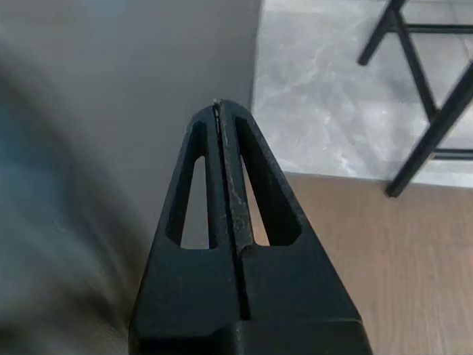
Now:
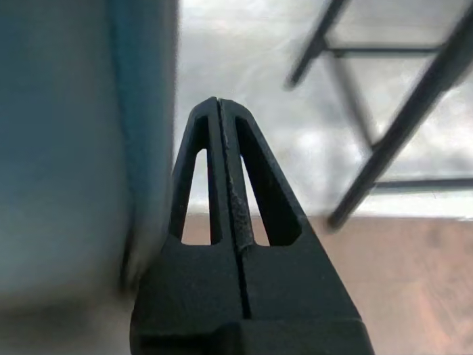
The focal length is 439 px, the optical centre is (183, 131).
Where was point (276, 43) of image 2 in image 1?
[350, 22]
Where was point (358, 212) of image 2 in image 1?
[418, 180]
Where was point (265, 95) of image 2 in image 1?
[336, 70]
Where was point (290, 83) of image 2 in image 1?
[362, 59]
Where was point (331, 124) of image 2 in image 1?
[399, 98]
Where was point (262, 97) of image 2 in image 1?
[332, 73]
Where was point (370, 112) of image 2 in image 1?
[441, 89]
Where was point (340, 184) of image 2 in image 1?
[402, 155]
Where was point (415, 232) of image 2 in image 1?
out of view
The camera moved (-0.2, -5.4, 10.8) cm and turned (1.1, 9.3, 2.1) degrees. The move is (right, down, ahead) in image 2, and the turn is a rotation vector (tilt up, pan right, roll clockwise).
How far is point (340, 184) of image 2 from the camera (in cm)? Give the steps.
In image 1: (402, 155)
Lens distortion: small
Corrected for the turn = (402, 155) rotated by (-1.1, -9.3, -2.1) degrees = (320, 155)
Disparity in y = 155 - 184 = -29 px
Pixels from centre = 155 - 131 = 24 px
Depth = (focal length * move down - pixels from centre * move ahead) / disparity = (439 * (-5.4) - 24 * 10.8) / (-29) = (-2370.6 - 259.2) / (-29) = -2629.8 / (-29) = 90.7 cm
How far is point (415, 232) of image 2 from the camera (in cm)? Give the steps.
In image 1: out of view, so can't triangulate
Depth: about 85.7 cm
